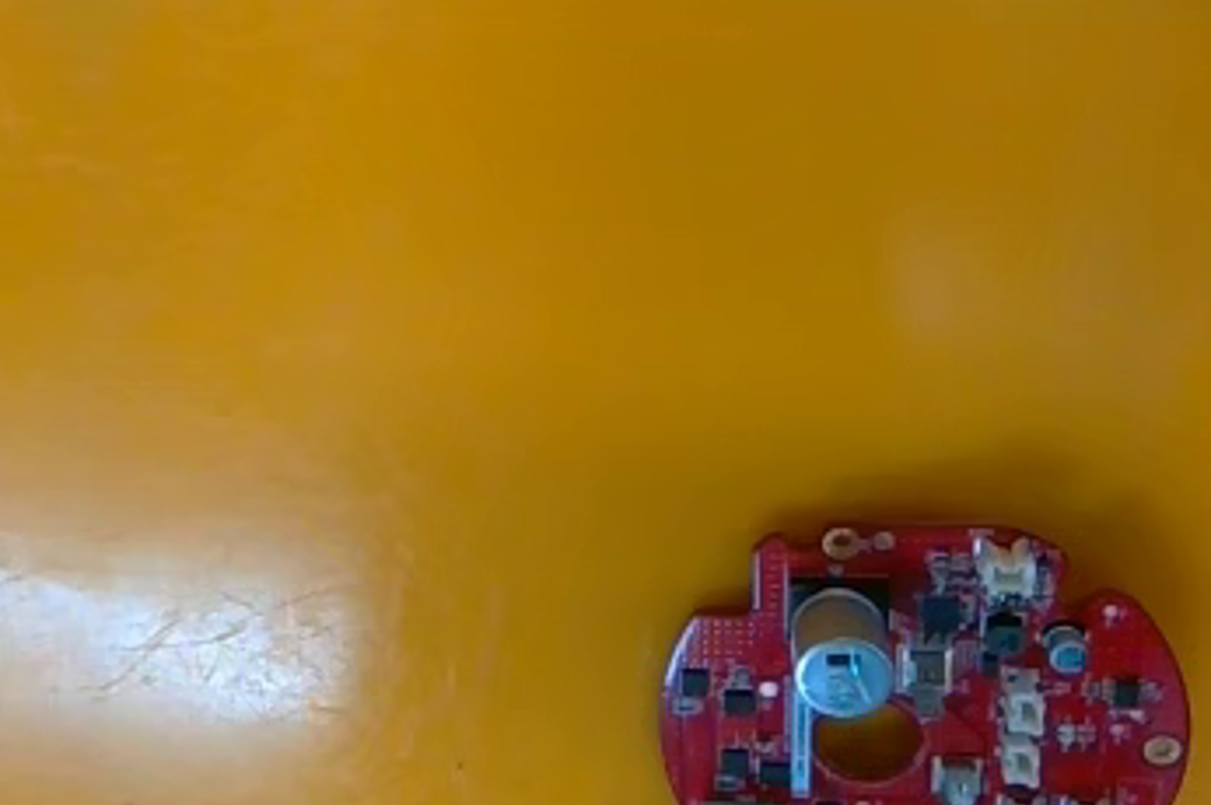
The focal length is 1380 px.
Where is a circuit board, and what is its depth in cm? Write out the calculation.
Location: (960, 719)
Edge pixels: (674, 659), (1174, 792)
Size in pixels = √((1174 − 674)² + (792 − 659)²) = 517 px
Physical size ≈ 9.4 cm
Distance = focal length × physical size / size in pixels = 1380 × 9.4 / 517 = 25.1 cm
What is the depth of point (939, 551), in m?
0.24
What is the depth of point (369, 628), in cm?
25.1
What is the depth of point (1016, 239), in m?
0.22
